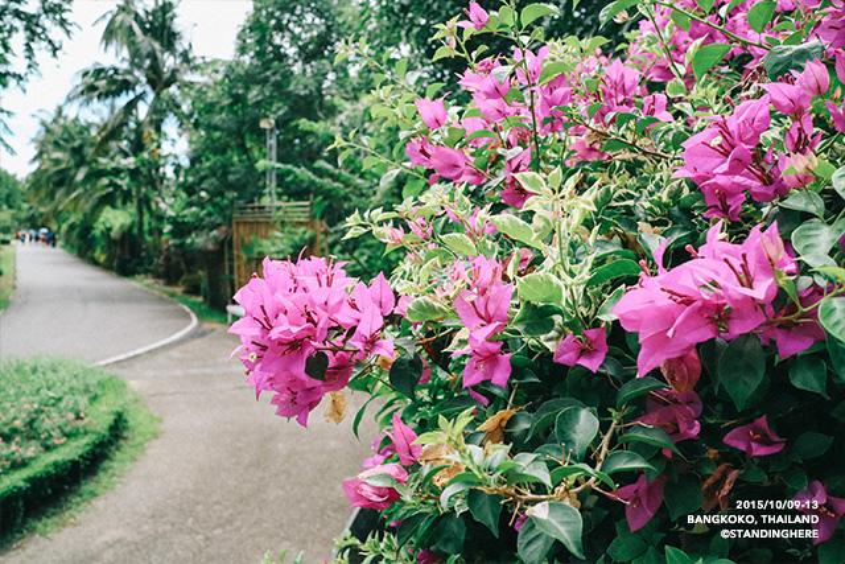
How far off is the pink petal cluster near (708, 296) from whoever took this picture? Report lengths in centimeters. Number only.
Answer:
63.9
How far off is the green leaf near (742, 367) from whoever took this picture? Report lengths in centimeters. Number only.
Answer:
64.4
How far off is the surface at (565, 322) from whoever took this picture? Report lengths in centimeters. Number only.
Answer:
66.9
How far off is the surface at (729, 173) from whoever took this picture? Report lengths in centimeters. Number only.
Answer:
66.9
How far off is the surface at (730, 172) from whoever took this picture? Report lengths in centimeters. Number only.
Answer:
66.8
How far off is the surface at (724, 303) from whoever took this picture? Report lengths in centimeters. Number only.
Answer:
64.1
